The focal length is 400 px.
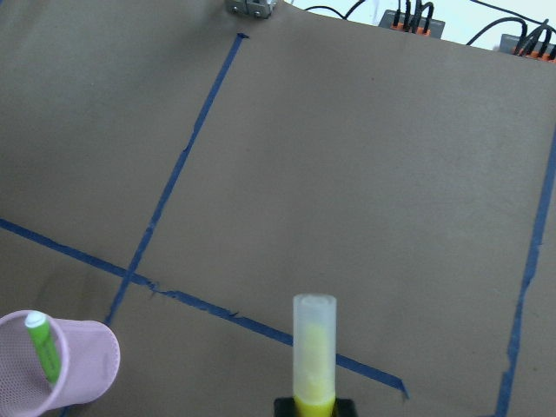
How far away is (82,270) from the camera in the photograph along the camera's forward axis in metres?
0.460

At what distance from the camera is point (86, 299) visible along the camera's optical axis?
17.63 inches

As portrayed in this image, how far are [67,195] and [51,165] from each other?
0.051m

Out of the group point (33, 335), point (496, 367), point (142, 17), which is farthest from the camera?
point (142, 17)

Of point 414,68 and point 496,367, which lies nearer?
point 496,367

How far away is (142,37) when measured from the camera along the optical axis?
559 mm

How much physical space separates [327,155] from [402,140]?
88 millimetres

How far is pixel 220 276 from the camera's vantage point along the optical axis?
1.437 feet

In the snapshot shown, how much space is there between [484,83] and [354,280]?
0.280m

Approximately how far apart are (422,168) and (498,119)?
0.106 m

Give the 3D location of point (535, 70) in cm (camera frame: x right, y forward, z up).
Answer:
(30.2, 47.0, 16.0)

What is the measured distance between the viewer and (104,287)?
45.0cm

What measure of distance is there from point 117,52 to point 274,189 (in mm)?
308

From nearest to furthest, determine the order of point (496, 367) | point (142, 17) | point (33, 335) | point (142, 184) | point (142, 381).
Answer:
1. point (33, 335)
2. point (496, 367)
3. point (142, 381)
4. point (142, 184)
5. point (142, 17)

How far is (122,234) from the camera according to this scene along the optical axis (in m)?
0.468

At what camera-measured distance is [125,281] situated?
1.475 feet

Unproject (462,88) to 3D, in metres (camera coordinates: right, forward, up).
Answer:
(0.217, 0.475, 0.141)

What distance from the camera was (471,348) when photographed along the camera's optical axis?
1.264ft

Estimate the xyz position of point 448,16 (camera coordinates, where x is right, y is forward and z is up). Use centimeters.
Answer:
(26.0, 61.3, 29.1)

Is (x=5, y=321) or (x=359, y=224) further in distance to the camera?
(x=359, y=224)

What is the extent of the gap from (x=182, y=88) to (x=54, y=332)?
1.069 feet

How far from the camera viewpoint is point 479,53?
1.596 ft

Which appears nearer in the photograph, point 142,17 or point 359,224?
point 359,224
